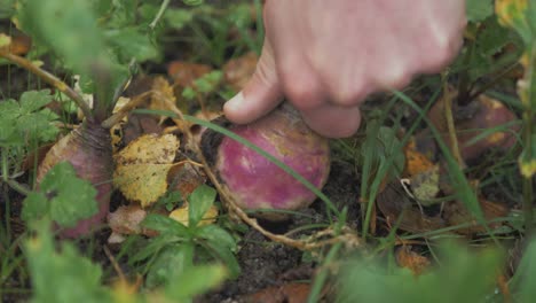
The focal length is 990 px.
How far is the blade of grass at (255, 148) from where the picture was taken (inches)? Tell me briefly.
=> About 21.2 in.
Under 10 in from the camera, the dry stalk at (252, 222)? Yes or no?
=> No.
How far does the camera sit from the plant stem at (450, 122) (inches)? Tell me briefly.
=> Approximately 25.1 in.
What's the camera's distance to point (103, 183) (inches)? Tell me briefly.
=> 22.1 in, roughly.
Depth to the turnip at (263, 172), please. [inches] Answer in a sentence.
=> The depth is 21.8 in.
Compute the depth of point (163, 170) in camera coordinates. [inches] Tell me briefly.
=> Estimated at 23.1 in.
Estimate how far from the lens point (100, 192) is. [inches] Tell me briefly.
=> Maybe 22.3 in.
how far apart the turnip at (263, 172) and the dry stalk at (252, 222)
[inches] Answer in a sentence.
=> They're about 1.1 in apart.
